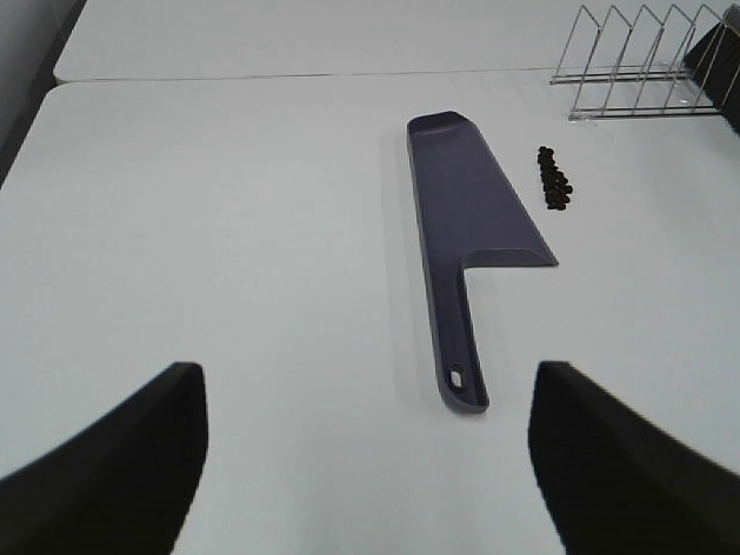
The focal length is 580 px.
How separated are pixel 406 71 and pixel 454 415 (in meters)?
0.462

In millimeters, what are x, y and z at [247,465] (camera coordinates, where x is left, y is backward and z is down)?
(80, -387, 122)

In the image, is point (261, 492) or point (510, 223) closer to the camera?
point (261, 492)

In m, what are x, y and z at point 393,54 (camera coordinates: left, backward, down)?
(-0.030, -0.735, -0.286)

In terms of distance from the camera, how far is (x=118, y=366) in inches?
17.09

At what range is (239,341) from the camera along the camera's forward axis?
45.0 cm

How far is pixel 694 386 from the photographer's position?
17.05 inches

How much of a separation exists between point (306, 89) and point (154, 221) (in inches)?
10.07

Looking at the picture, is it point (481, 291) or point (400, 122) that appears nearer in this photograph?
point (481, 291)

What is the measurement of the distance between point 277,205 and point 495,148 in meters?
0.243

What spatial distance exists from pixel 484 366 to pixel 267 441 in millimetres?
165

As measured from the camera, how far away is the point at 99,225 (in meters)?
0.527

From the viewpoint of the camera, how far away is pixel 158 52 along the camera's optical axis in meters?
0.721

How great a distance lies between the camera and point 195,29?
760 millimetres

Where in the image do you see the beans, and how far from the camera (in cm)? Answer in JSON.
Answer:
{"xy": [553, 180], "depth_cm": 57.9}

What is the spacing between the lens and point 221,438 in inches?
15.69

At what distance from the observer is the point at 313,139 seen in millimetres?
617

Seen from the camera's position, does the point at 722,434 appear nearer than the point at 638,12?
Yes
